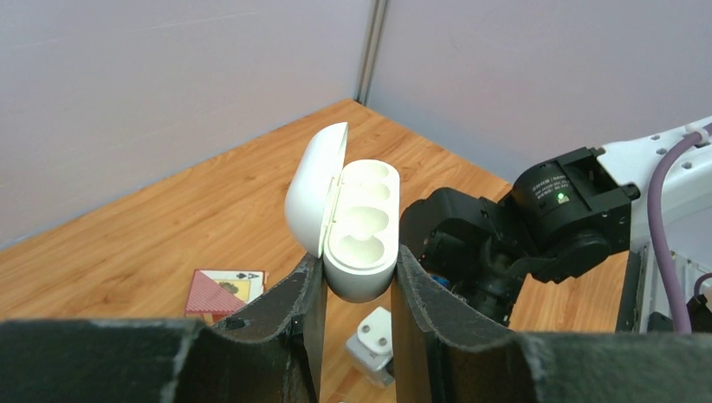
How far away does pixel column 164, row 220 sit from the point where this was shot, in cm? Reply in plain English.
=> Depth: 56.0 cm.
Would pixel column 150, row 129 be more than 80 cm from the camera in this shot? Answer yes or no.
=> no
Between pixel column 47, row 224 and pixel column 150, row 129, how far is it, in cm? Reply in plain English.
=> The distance is about 18.5 cm.
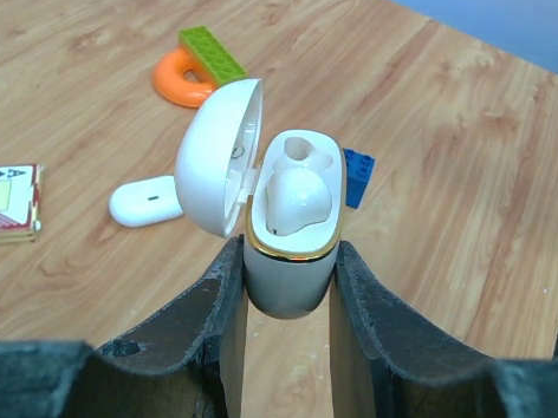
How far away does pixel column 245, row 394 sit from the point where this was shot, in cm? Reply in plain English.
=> Depth: 35.8 cm.
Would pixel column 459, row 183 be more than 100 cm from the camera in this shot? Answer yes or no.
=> no
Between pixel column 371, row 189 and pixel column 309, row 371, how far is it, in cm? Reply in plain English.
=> The distance is about 19.4 cm.
